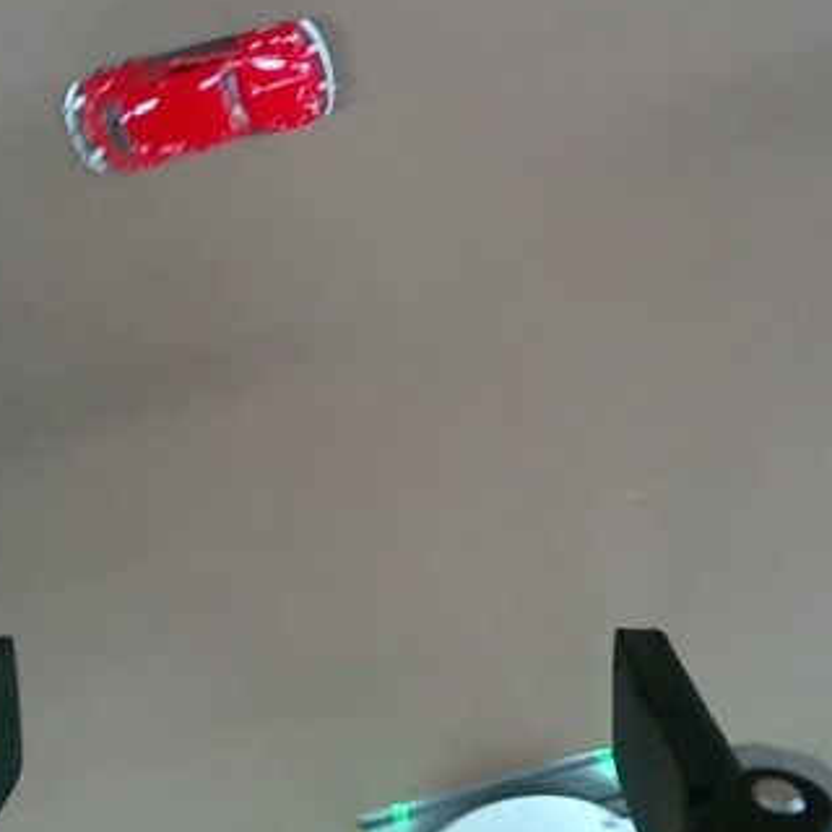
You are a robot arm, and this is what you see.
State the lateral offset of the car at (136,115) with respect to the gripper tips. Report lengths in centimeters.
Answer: Best guess: 9.6 centimeters left.
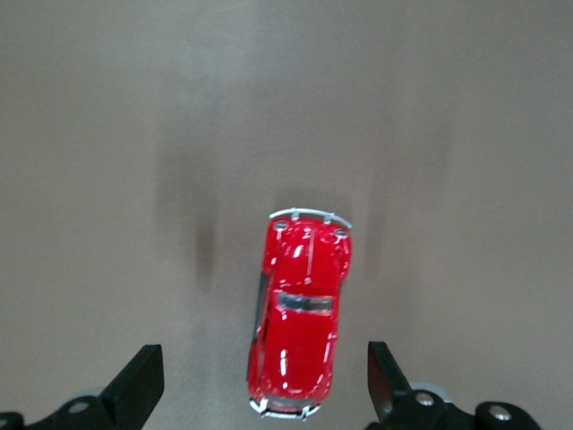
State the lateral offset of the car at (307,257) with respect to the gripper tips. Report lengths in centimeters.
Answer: Best guess: 1.9 centimeters right.
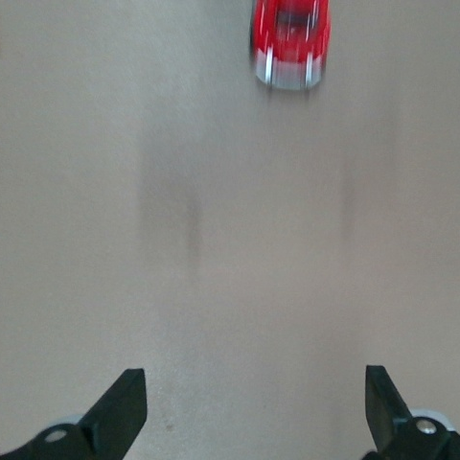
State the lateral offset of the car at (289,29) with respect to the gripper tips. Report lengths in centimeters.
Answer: Best guess: 1.5 centimeters right.
